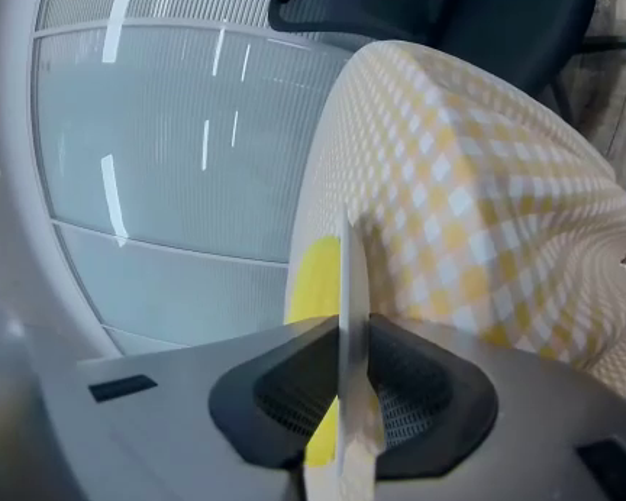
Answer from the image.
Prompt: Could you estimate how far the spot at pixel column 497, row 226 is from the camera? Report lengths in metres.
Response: roughly 0.061 m

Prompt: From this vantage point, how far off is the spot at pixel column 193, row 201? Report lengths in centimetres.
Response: roughly 99.5 cm

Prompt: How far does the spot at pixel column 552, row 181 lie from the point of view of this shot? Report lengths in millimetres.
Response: roughly 69 mm

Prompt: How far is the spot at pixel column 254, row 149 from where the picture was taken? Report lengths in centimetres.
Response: roughly 86.0 cm

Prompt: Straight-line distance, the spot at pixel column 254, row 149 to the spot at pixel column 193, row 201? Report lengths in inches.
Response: roughly 15.7 in

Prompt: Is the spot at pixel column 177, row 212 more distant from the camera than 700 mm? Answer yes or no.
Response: yes

